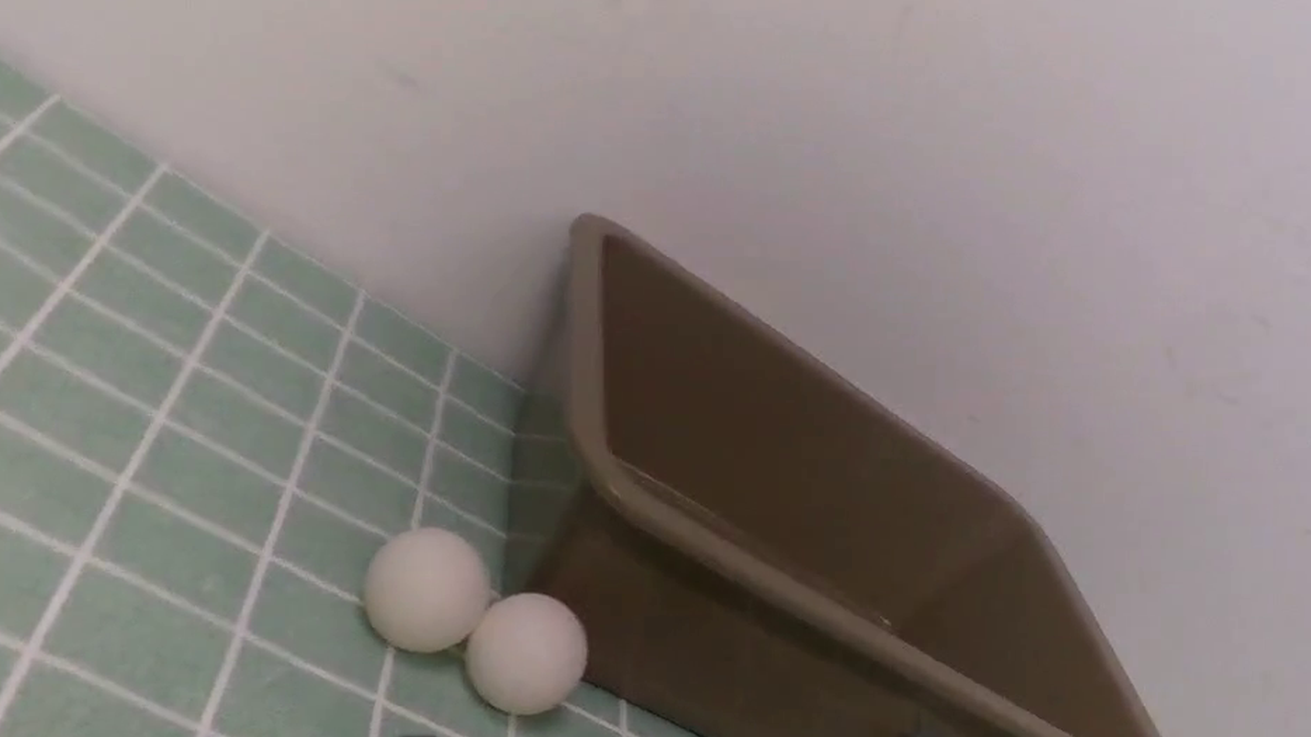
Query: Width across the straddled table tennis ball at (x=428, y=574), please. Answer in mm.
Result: 40 millimeters
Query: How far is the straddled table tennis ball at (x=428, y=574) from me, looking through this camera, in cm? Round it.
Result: 40 centimeters
